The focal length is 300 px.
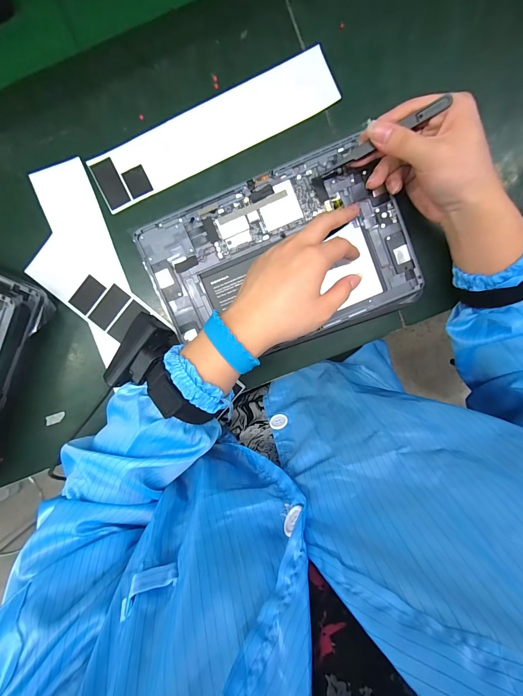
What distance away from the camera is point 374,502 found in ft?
0.650

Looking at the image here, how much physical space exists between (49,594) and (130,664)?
0.285 feet

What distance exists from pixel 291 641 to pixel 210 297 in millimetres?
266

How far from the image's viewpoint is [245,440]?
345mm

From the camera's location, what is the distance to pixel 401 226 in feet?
1.003

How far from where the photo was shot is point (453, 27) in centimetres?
30.2

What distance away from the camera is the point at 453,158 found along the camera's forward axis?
0.773 ft

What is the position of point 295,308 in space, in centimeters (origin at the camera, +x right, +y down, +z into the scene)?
(2.7, -3.2, 24.5)

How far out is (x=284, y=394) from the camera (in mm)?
365

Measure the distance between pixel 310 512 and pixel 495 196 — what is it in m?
0.289

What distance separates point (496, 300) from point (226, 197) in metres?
0.280

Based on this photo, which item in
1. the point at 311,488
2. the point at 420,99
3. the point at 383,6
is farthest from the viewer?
the point at 383,6

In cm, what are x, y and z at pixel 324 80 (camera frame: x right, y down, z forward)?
(6.4, -27.1, 30.5)

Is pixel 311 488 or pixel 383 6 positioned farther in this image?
pixel 383 6

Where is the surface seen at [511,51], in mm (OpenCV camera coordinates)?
(256, -305, 308)

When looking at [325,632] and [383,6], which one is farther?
[383,6]

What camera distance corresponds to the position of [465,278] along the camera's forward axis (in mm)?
295

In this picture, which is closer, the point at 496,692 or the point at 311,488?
the point at 496,692

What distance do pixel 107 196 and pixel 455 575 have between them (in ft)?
1.380

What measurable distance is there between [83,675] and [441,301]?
41.8 centimetres

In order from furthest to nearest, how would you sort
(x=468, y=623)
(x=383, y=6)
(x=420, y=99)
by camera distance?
(x=383, y=6) > (x=420, y=99) > (x=468, y=623)

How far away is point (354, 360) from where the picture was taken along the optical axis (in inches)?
19.86

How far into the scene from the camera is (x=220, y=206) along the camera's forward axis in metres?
0.302
